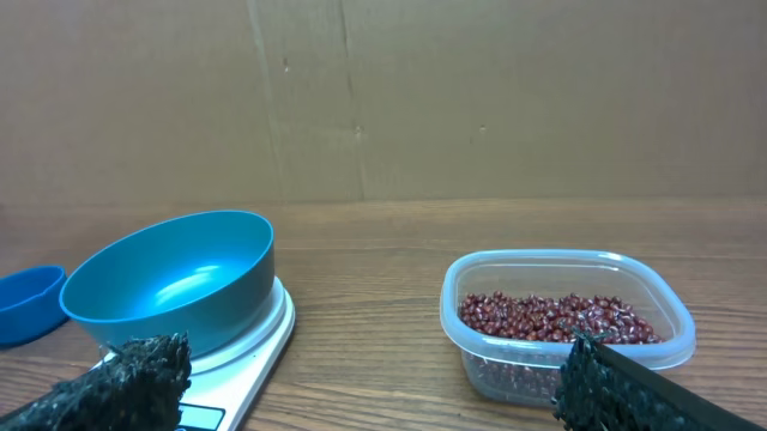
**Question:** Swinging the camera right or left would put the blue bowl at (180, 280) farther from the centre of view. Which is it?
**Answer:** right

**Question:** To hold on to the part of the white scale at (230, 371) with a single half-width crop, which side should I cut away, left or right?
**Answer:** right

**Question:** To make the centring error on the blue bowl at (180, 280) worse, should the camera be rotated right or left?
**Answer:** right

**Question:** If I pad the canvas so the white scale at (230, 371) ends up centred, which side needs no padding, right or left?
**Answer:** right

